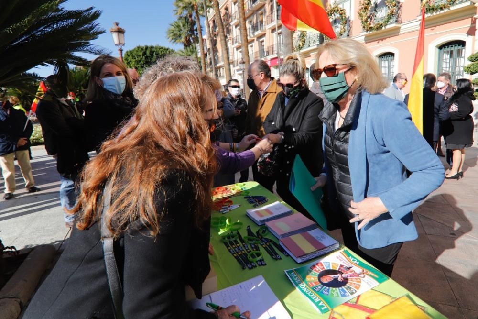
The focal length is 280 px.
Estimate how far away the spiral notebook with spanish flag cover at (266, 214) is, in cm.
194.7
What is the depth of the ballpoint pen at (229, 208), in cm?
213.3
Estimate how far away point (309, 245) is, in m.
1.488
